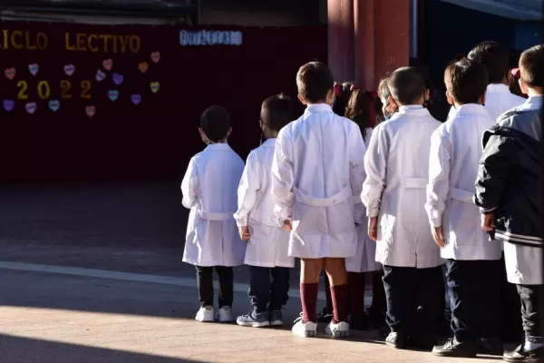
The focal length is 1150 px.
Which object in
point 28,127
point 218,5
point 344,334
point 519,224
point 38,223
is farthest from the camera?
point 218,5

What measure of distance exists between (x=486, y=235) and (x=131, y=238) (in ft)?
22.7

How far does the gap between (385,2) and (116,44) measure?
10.7 metres

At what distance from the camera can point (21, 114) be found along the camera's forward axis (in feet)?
63.4

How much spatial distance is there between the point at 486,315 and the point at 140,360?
1.87 m

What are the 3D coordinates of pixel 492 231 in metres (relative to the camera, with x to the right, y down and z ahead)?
(1.12, 0.26, 5.85)

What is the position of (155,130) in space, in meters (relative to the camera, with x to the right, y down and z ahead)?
(-2.10, -0.92, 20.73)

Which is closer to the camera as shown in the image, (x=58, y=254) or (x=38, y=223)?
(x=58, y=254)

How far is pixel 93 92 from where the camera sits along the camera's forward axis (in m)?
20.0

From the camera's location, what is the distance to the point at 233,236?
7.45 m

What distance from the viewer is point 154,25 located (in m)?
20.2

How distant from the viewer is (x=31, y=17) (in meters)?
20.2

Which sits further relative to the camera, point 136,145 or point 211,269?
point 136,145

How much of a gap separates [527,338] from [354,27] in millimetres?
4637

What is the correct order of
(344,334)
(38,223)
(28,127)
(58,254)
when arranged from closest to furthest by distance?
(344,334) < (58,254) < (38,223) < (28,127)

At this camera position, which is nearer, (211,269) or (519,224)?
(519,224)

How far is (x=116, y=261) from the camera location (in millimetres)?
10656

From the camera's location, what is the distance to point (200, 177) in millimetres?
7449

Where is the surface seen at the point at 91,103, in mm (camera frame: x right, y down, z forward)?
(-3146, -1348, 20047)

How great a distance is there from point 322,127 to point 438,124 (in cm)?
69

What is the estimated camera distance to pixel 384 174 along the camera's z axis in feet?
21.0

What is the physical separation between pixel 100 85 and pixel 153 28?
54.6 inches

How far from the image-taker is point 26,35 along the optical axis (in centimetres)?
1906
